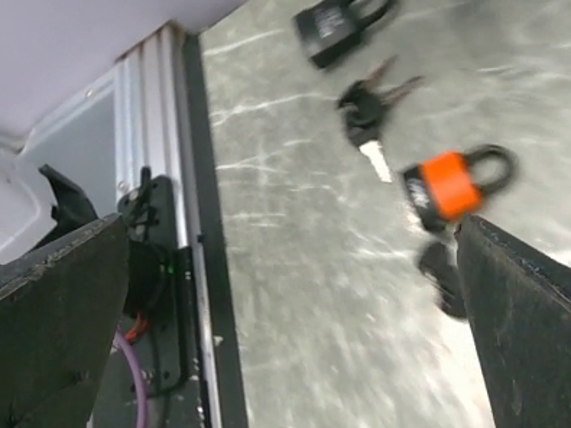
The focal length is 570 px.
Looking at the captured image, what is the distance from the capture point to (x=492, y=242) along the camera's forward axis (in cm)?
12.1

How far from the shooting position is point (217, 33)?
594 millimetres

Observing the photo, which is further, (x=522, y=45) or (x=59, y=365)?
(x=522, y=45)

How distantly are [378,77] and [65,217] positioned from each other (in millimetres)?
263

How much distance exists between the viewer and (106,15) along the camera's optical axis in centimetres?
62.3

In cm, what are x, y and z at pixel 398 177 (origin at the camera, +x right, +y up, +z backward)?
(8.4, 2.8, -41.7)

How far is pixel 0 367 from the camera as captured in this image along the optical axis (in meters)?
0.094

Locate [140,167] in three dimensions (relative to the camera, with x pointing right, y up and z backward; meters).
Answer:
(-0.151, 0.050, -0.600)

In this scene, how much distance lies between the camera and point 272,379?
1.429 ft

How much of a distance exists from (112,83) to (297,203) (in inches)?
13.25

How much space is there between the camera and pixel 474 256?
13.5 centimetres

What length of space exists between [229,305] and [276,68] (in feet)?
0.718

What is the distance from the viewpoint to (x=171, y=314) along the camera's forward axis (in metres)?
0.501

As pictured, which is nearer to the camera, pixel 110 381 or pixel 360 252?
pixel 360 252

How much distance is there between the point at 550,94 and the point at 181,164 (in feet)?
1.137

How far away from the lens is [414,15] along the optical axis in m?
0.449

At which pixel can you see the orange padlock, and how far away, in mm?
(454,184), 367 mm

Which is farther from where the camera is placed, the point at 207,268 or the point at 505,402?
the point at 207,268
